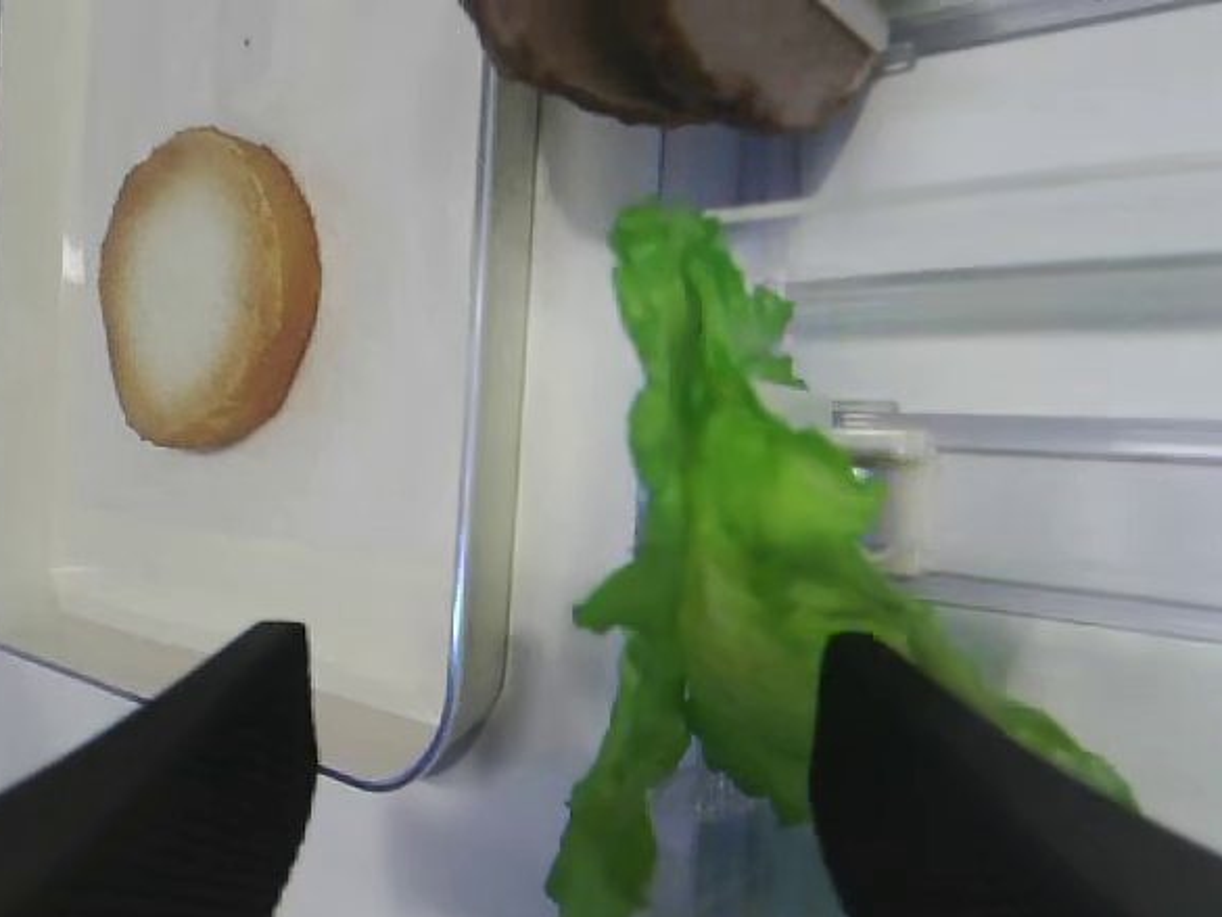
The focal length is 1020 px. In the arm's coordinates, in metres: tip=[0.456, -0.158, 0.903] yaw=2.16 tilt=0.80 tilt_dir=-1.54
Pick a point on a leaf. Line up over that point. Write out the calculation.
Leaf: at (740, 504)
Going straight down, the gripper lands at: (692, 653)
Gap right in the picture ~ 0.019 m
Gap up in the picture ~ 0.021 m
Picture right, in the arm's axes = (cos(yaw), sin(yaw)) = (cos(2.16), sin(2.16)) = (-0.556, 0.831)
Picture up, in the arm's axes = (-sin(yaw), cos(yaw)) = (-0.831, -0.556)
Move = gap right * picture right + gap up * picture up = 0.019 * (-0.556, 0.831) + 0.021 * (-0.831, -0.556) = (-0.028, 0.004) m
Target = tip + move = (0.456, -0.158) + (-0.028, 0.004) = (0.428, -0.154) m
Distance to move = sqrt((-0.028)**2 + 0.004**2) = 0.028 m
Already lined up (within 0.02 m)? 0.028 >= 0.02, so no
